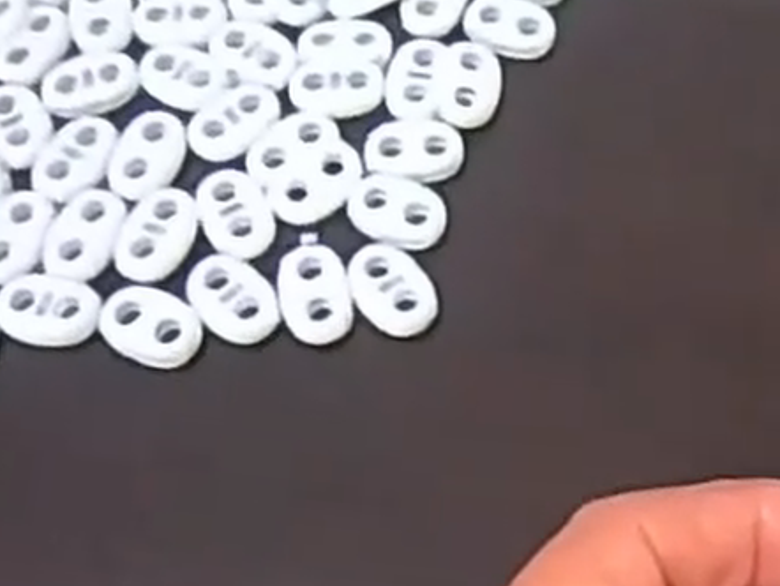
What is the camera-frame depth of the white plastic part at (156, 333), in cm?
28.9
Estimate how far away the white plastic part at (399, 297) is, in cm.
29.3
